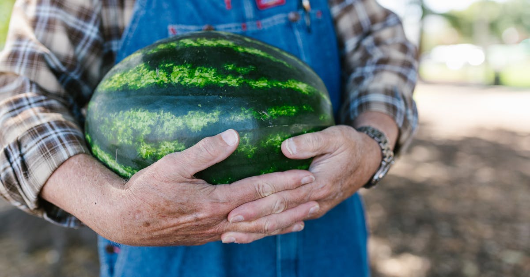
- the watermelon at (206, 103) distance from viewpoint: 55.6 cm
- the watermelon at (206, 103) length estimate: 29.5 cm
